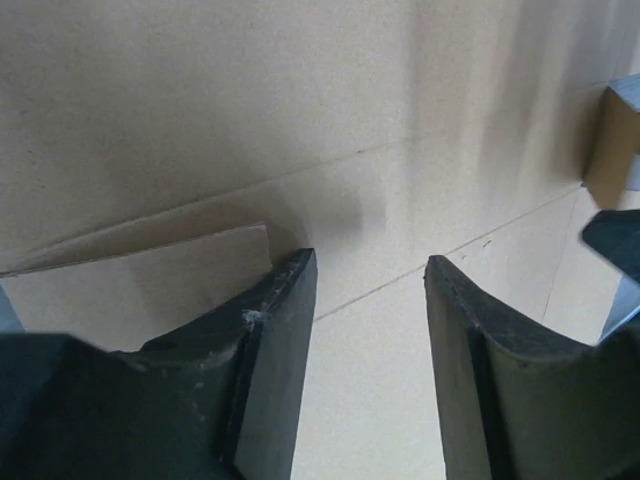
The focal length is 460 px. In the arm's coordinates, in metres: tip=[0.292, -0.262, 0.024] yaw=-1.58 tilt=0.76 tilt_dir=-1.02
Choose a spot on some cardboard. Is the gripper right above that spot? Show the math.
Cardboard: pixel (120, 300)
Going straight down, the gripper lands at: (343, 239)
Gap right in the image ~ -0.070 m
Gap up in the image ~ 0.009 m, ignoring height (the point only appears below the landing spot because of the viewpoint)
Image right, in the arm's axes = (cos(yaw), sin(yaw)) = (cos(-1.58), sin(-1.58)) = (-0.009, -1.000)
Image up, in the arm's axes = (-sin(yaw), cos(yaw)) = (1.000, -0.009)
Move = gap right * image right + gap up * image up = -0.070 * (-0.009, -1.000) + 0.009 * (1.000, -0.009) = (0.010, 0.070) m
Goal = tip + move = (0.292, -0.262) + (0.010, 0.070) = (0.302, -0.192) m
Distance to move = sqrt(0.010**2 + 0.070**2) = 0.071 m
Lined up (within 0.02 m)? 0.071 >= 0.02, so no
